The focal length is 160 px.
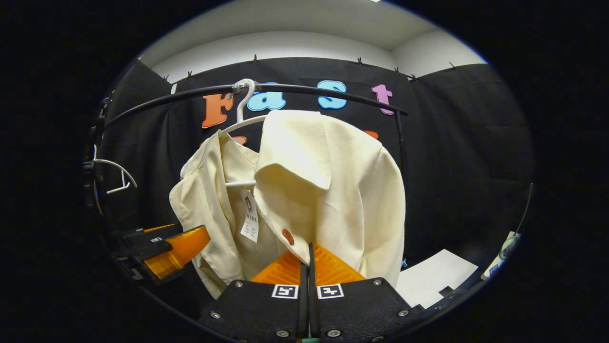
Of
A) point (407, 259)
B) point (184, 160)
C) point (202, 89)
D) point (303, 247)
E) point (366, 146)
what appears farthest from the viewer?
point (407, 259)

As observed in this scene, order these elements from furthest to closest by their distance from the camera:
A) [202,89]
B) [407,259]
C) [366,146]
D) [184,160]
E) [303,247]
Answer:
1. [407,259]
2. [184,160]
3. [202,89]
4. [366,146]
5. [303,247]

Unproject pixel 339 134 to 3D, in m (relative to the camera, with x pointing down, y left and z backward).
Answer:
(-0.050, -0.037, -0.155)

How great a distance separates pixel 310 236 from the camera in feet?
0.488

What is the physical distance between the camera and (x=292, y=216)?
146 millimetres

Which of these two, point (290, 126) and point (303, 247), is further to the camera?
point (290, 126)

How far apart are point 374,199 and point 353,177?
0.040m

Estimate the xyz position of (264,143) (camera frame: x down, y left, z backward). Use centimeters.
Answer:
(-3.4, 3.8, -13.4)

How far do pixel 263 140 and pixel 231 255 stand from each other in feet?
0.813

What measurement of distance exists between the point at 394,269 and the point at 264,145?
22.2cm

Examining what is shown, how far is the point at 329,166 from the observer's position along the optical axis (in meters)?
0.148

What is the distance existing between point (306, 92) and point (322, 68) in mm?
918

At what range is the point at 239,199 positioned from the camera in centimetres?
25.3

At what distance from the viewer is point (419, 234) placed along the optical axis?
3.274ft

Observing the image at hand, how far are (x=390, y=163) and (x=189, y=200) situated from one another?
0.976ft

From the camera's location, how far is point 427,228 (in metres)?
1.008

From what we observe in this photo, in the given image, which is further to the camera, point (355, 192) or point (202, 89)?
point (202, 89)

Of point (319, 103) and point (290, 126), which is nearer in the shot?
point (290, 126)

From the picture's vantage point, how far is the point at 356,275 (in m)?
0.079

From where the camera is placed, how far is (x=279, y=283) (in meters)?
0.073

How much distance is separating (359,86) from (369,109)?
219 mm

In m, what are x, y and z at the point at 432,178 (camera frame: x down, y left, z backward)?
(0.033, -1.077, -0.956)

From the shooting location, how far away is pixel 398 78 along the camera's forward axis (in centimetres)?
90.2
